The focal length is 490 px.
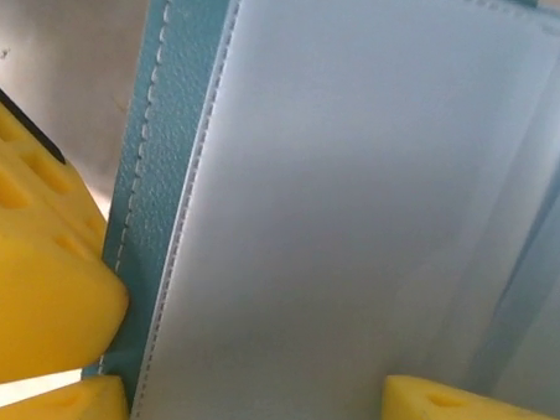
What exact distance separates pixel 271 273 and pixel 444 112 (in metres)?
0.040

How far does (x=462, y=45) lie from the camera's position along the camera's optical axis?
7.9 centimetres

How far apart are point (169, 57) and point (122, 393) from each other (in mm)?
60

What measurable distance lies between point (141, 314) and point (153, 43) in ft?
0.151

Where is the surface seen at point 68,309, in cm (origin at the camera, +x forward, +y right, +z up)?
(7.5, -3.4, -1.6)

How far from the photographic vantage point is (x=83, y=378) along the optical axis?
9.1 centimetres

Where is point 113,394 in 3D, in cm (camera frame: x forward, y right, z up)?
(8.3, -2.9, -3.2)

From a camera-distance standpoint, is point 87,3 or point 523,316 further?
point 87,3

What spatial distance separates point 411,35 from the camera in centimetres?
7.8

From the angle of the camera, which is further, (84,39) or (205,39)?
(84,39)

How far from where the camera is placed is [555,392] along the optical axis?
3.57 inches

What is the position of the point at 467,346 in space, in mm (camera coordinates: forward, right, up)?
(95, 36, -26)

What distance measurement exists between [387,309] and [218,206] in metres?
0.036

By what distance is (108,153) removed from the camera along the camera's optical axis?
14.5cm

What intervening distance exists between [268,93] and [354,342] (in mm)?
48

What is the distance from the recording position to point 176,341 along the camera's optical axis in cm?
8.6

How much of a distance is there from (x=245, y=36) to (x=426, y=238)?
0.046m

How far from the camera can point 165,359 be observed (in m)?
0.087

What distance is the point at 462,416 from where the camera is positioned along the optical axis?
74 millimetres

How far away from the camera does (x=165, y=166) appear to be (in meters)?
0.080

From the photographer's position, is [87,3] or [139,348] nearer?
[139,348]
